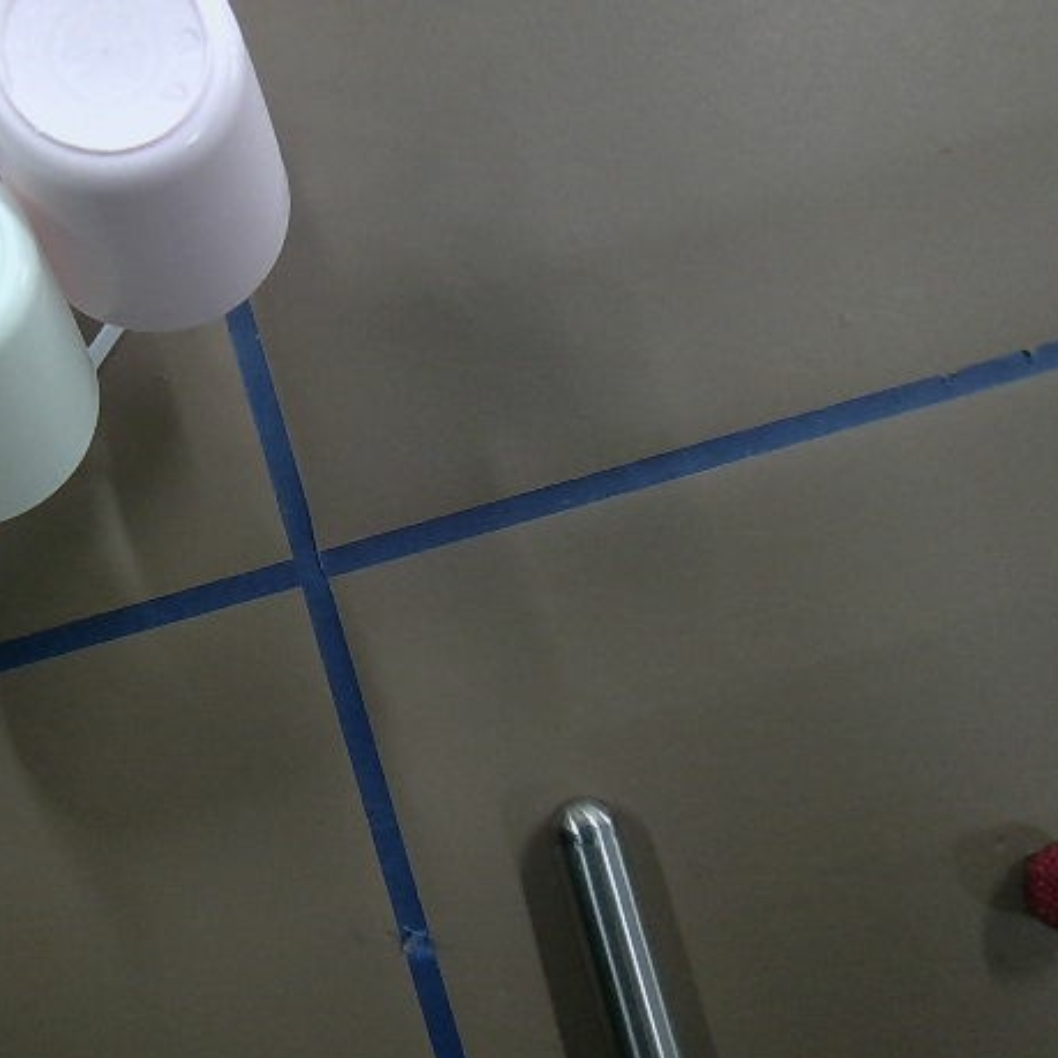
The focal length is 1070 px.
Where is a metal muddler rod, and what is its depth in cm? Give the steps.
Location: (621, 955)
Opposite edges: (595, 964), (650, 948)
Apparent span = sqrt((650 - 595)**2 + (964 - 948)**2) = 57 px
Actual span ~ 1.9 cm
Distance from the camera = focal length * actual span / apparent span = 1070 * 1.9 / 57 = 35.7 cm
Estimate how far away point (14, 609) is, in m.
0.371
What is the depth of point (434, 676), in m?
0.372
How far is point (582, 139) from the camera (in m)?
0.377
